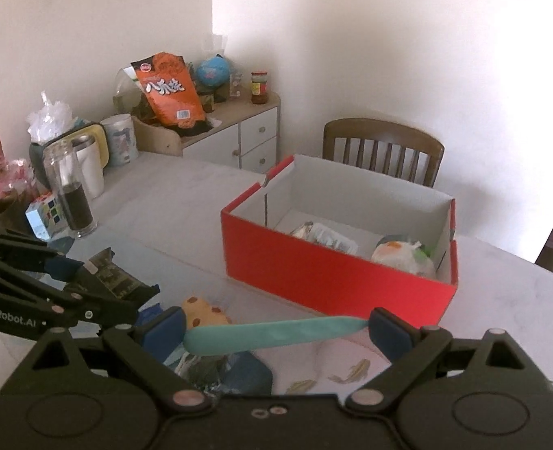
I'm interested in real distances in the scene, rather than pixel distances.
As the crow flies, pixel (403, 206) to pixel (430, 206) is 44 mm.
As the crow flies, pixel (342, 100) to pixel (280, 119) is 293 mm.
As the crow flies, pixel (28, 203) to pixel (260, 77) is 942 mm.
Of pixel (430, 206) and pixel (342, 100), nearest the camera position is pixel (430, 206).
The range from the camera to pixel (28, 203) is 504 mm.
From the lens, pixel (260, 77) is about 1110 mm away.
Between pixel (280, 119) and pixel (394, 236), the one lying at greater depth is pixel (280, 119).
